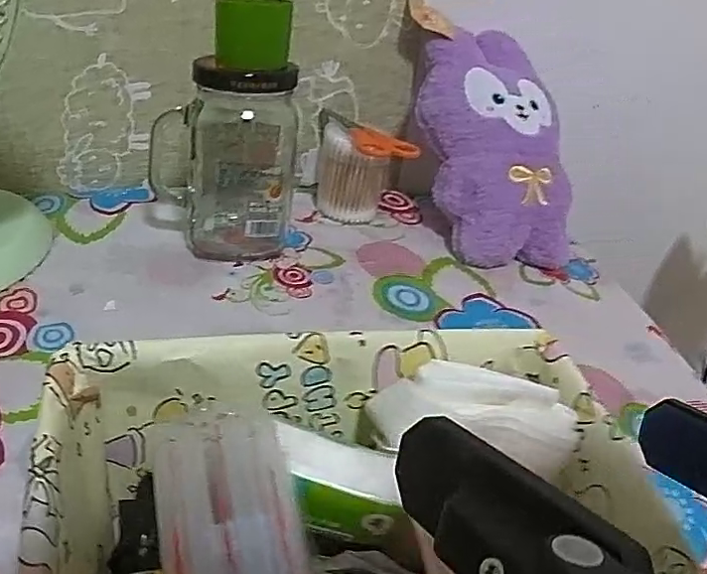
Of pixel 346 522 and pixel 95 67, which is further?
pixel 95 67

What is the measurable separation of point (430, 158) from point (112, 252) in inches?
11.60

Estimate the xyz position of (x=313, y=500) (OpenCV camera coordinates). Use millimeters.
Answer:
(-11, 66, 184)

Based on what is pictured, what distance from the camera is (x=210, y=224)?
0.420 meters

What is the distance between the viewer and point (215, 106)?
0.385 m

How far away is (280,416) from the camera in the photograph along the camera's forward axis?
215 mm

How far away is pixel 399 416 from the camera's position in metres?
0.207

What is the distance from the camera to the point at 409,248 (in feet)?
1.654

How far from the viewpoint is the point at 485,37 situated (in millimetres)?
540

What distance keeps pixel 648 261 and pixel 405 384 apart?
72.1 cm

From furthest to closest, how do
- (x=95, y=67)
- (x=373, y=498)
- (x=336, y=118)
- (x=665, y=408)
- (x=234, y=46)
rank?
(x=336, y=118), (x=95, y=67), (x=234, y=46), (x=373, y=498), (x=665, y=408)

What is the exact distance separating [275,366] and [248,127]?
0.233 meters

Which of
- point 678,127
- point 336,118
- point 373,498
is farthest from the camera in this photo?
point 678,127

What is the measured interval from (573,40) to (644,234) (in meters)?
0.302

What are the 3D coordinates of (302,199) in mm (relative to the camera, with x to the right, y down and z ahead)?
(-45, -80, 554)

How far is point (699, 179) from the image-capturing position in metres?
0.752

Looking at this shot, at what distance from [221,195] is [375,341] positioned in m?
0.228

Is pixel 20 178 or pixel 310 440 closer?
pixel 310 440

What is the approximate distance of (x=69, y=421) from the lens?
0.555 feet

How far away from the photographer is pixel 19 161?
481 millimetres

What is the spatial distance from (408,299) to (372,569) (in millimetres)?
267

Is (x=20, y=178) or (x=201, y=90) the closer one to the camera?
(x=201, y=90)

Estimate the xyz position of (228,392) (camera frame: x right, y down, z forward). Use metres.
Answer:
(-0.043, 0.036, 0.206)
